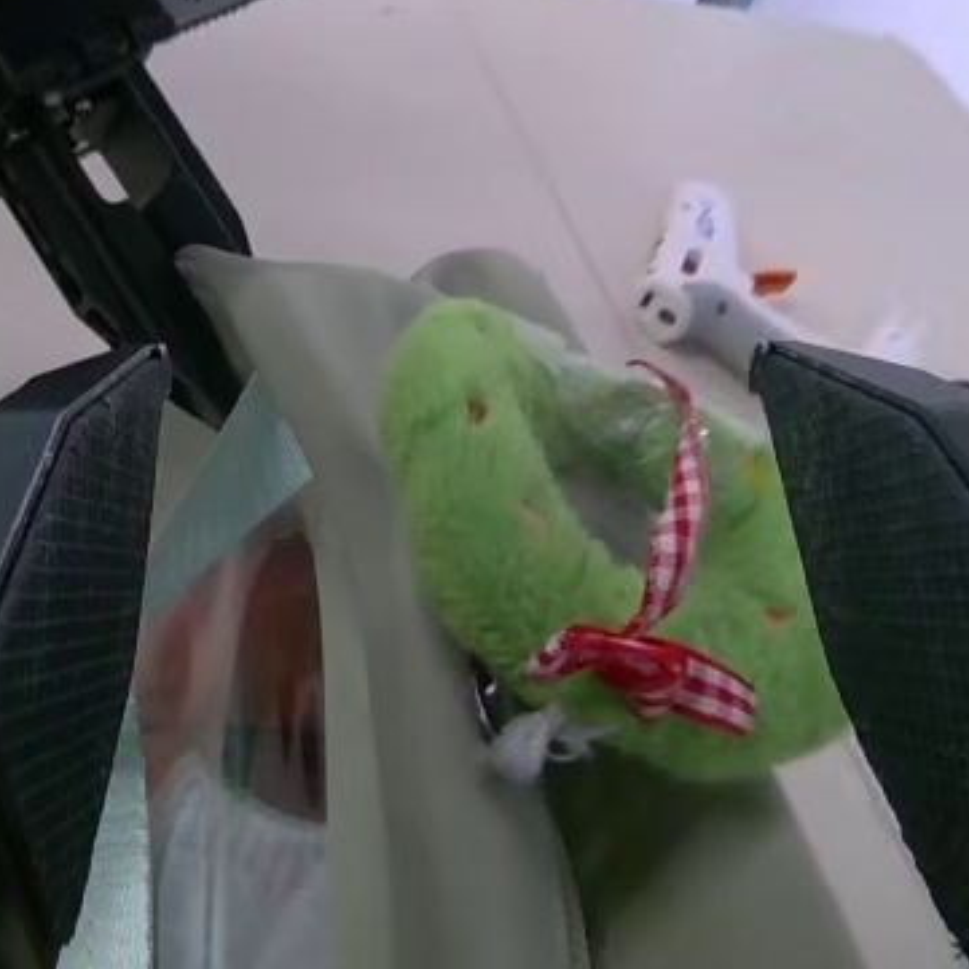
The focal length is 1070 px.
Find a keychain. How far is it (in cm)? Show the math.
Location: (583, 570)
Edge pixels: (544, 328), (665, 773)
Apparent size = sqrt((665 - 544)**2 + (773 - 328)**2) = 461 px
Actual size ~ 6.3 cm
Depth = focal length * actual size / apparent size = 1070 * 6.3 / 461 = 14.6 cm
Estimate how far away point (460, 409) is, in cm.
14.0
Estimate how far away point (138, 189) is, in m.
0.207
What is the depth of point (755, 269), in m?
0.514
